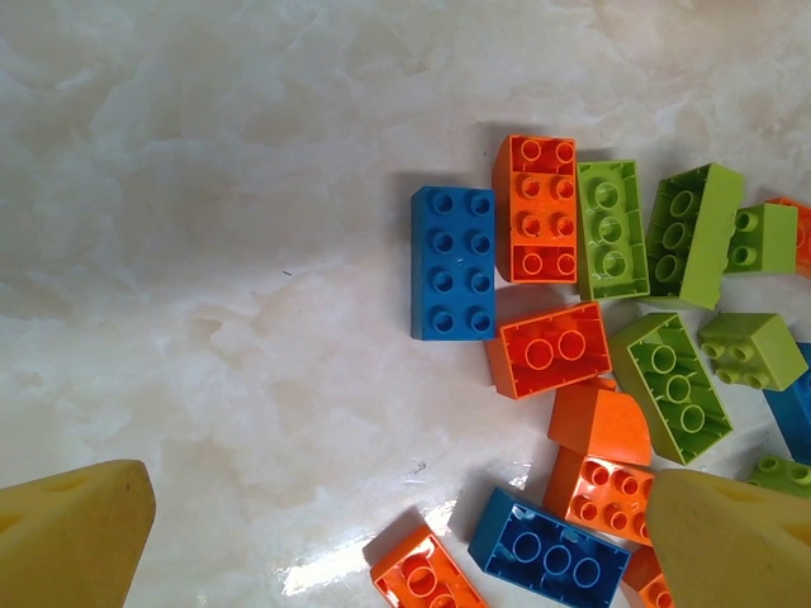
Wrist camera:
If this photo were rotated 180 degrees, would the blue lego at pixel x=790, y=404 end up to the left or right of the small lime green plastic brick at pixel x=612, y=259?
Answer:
left
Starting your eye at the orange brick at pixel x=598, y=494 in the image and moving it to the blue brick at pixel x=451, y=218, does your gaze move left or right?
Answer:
left
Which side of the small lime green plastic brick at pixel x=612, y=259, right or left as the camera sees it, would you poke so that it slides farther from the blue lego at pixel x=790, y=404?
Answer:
right
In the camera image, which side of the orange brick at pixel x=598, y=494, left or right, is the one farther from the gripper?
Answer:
right
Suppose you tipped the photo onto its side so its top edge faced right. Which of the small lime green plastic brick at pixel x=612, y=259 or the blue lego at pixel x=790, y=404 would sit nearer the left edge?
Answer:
the blue lego
